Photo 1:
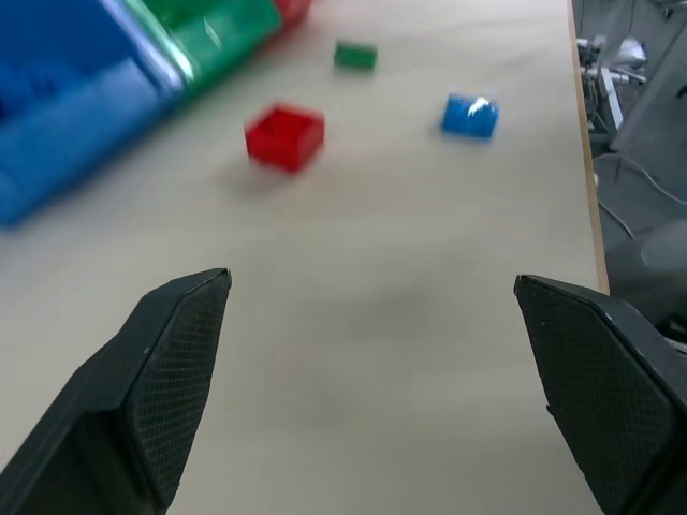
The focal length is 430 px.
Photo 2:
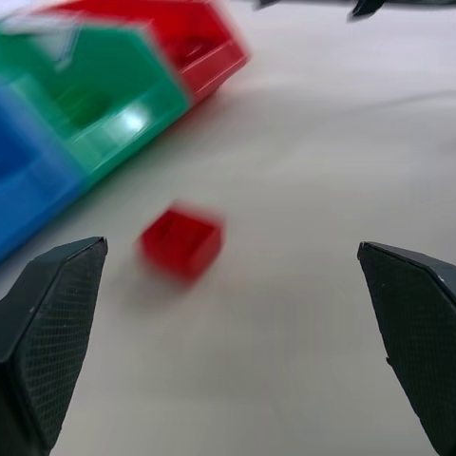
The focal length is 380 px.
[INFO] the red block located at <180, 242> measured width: 1.3 inches
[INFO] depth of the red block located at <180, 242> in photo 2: 7.0 inches
